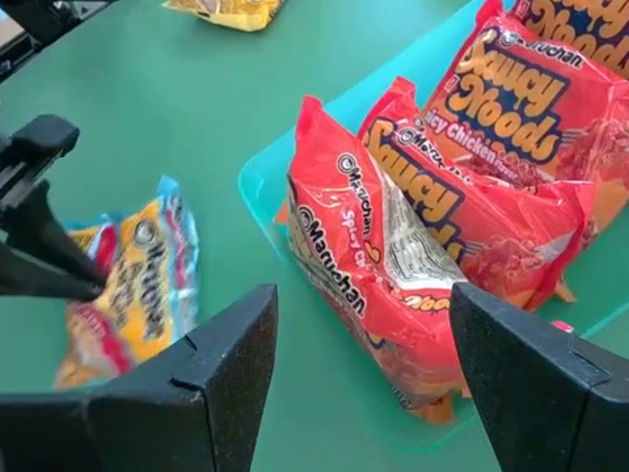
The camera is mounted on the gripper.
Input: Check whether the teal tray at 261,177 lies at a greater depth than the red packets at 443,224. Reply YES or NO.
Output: YES
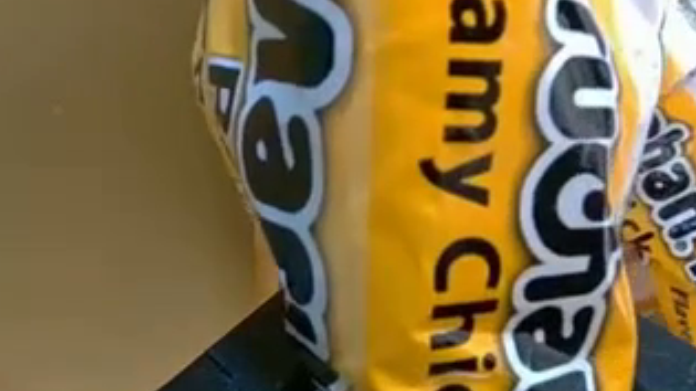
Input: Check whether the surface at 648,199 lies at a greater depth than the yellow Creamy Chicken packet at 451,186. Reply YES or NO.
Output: YES
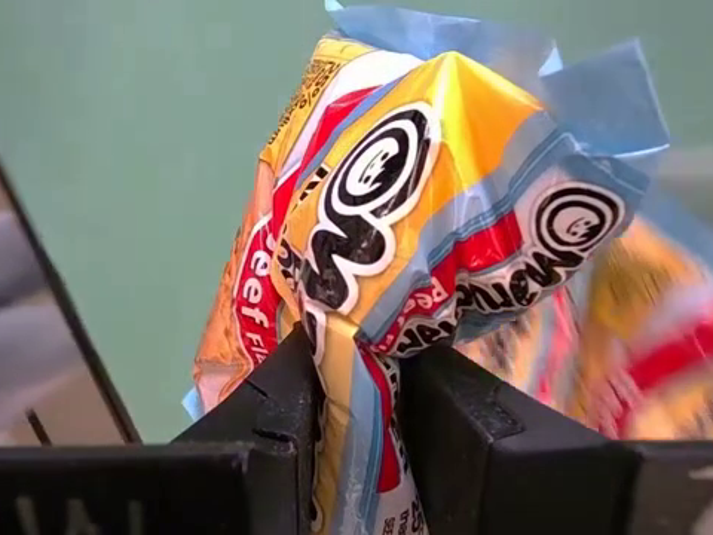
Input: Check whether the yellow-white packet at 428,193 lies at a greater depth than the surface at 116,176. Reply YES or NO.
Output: NO
